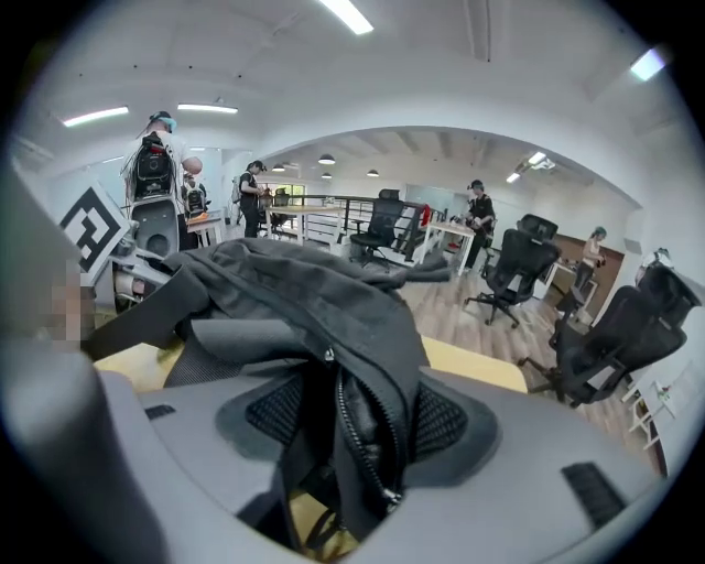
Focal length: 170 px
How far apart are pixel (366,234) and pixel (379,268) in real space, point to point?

~0.59 m

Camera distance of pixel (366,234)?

~2.58 m

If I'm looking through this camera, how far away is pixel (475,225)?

~2.53 m

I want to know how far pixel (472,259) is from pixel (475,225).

~0.67 m

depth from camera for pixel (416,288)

~2.09 m

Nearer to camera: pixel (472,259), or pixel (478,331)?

pixel (478,331)

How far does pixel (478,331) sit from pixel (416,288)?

~0.91 m

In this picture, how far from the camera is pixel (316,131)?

~2.62 m

